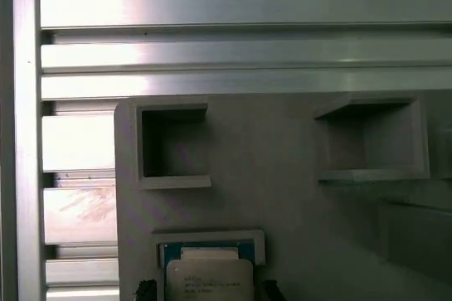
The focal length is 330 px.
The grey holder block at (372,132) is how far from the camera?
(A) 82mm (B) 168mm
(B)
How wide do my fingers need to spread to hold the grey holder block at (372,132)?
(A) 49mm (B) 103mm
(A)
